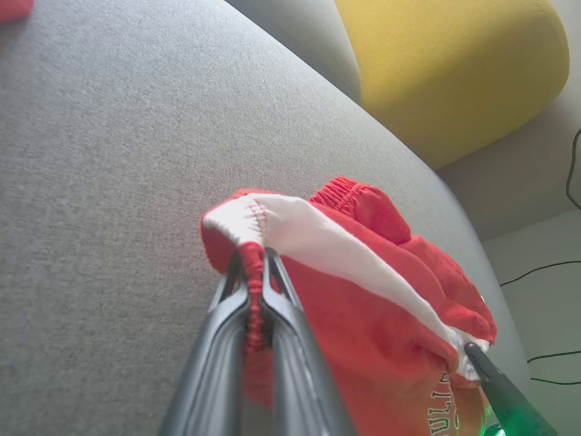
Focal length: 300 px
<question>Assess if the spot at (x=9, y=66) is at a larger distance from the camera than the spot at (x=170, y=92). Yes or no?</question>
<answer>no</answer>
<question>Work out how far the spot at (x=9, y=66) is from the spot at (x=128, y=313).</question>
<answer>11.4 centimeters</answer>
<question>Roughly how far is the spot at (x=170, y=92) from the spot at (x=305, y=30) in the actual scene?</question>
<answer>45.4 centimeters</answer>
